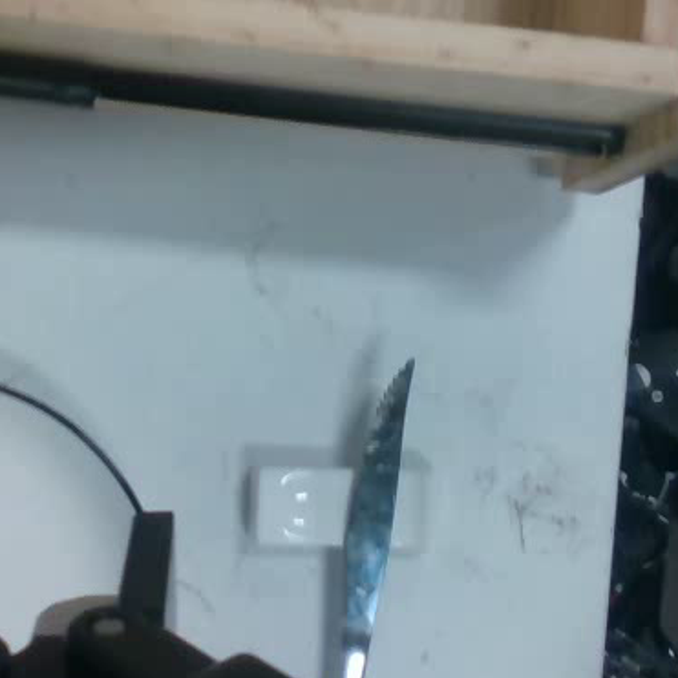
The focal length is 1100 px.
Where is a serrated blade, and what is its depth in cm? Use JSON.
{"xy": [373, 496], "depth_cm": 41.5}
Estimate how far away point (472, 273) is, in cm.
44.0
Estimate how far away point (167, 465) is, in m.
0.430
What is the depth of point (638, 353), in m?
0.740
